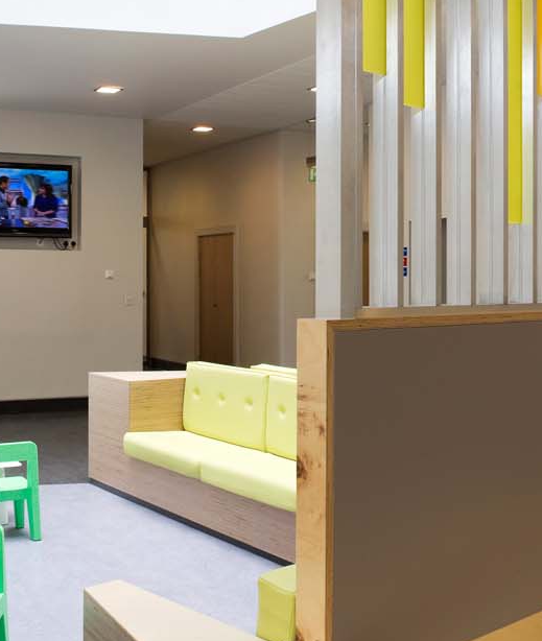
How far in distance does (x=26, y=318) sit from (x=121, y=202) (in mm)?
1648

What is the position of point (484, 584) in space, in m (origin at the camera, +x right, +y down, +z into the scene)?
(0.44, 0.54, 2.27)

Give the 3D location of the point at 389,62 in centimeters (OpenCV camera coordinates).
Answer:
(23, -52, 204)

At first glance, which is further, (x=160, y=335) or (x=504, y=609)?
(x=160, y=335)

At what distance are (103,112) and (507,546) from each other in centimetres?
941

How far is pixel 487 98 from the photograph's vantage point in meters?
2.27

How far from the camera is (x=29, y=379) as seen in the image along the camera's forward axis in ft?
36.0

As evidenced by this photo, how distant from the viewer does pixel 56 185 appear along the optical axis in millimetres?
10899

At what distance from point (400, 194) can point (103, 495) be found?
5391 millimetres

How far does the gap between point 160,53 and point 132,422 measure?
117 inches

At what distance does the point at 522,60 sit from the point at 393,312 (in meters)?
0.74

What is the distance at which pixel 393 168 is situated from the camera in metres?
2.06

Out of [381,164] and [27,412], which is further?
[27,412]

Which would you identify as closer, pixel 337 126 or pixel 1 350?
pixel 337 126

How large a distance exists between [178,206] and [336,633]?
13.4m

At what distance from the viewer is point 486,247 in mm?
2315

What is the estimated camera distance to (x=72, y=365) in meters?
11.2

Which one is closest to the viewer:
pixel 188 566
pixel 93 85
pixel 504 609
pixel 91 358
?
pixel 504 609

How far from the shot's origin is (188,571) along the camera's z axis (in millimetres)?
5336

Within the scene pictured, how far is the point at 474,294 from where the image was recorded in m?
2.28

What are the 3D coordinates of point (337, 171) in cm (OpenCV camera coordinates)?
(12, -28, 193)

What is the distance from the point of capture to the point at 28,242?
425 inches

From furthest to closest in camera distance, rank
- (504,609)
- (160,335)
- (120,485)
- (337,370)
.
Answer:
(160,335) > (120,485) > (504,609) > (337,370)
